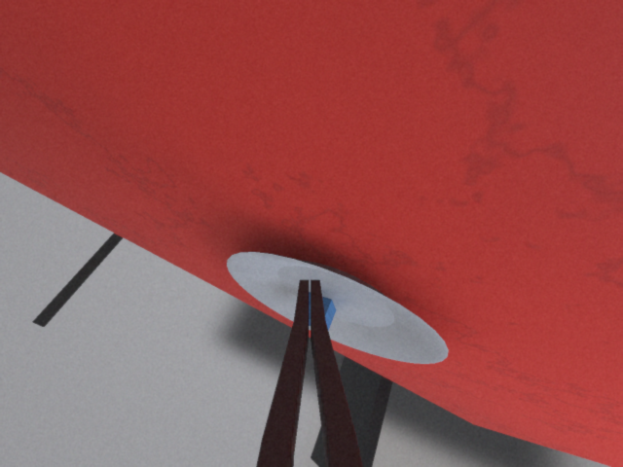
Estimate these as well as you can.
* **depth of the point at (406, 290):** 187mm.
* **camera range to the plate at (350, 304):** 244mm.
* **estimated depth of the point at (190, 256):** 357mm.
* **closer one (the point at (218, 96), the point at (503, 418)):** The point at (218, 96).
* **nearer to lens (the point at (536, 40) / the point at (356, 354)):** The point at (536, 40).
